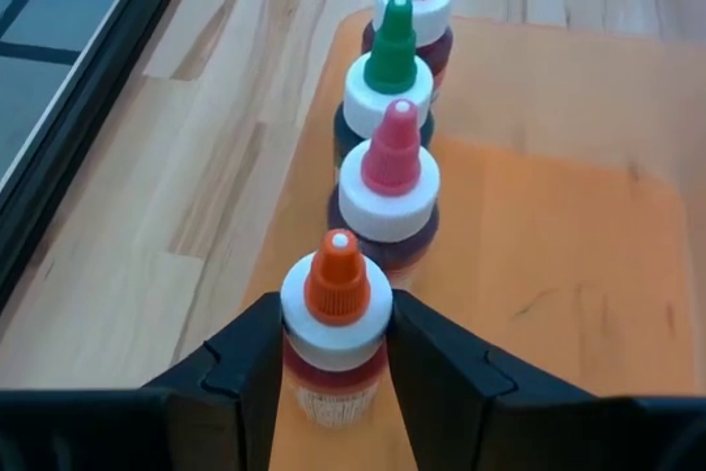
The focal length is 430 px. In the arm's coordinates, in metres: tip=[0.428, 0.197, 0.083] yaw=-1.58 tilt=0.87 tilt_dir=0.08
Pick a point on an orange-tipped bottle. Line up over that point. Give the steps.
Orange-tipped bottle: at (335, 321)
Spot straight below the gripper: (338, 313)
Gap right in the picture: about -0.001 m
Gap up in the picture: about -0.007 m
Picture right, in the arm's axes = (cos(yaw), sin(yaw)) = (cos(-1.58), sin(-1.58)) = (-0.009, -1.000)
Picture up, in the arm's axes = (-sin(yaw), cos(yaw)) = (1.000, -0.009)
Move = gap right * picture right + gap up * picture up = -0.001 * (-0.009, -1.000) + (-0.007) * (1.000, -0.009) = (-0.007, 0.001) m
Goal = tip + move = (0.428, 0.197) + (-0.007, 0.001) = (0.421, 0.198) m
Length of the move = sqrt((-0.007)^2 + 0.001^2) = 0.007 m
Lined up to begin with (within 0.02 m)? 0.007 < 0.02, so yes
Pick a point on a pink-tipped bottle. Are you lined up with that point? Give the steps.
Pink-tipped bottle: at (388, 185)
Spot straight below the gripper: (338, 313)
Gap right in the picture: about 0.015 m
Gap up in the picture: about 0.034 m
Picture right, in the arm's axes = (cos(yaw), sin(yaw)) = (cos(-1.58), sin(-1.58)) = (-0.009, -1.000)
Picture up, in the arm's axes = (-sin(yaw), cos(yaw)) = (1.000, -0.009)
Move = gap right * picture right + gap up * picture up = 0.015 * (-0.009, -1.000) + 0.034 * (1.000, -0.009) = (0.034, -0.015) m
Goal = tip + move = (0.428, 0.197) + (0.034, -0.015) = (0.462, 0.182) m
Length of the move = sqrt(0.034^2 + (-0.015)^2) = 0.037 m
Lined up (within 0.02 m)? 0.037 >= 0.02, so no
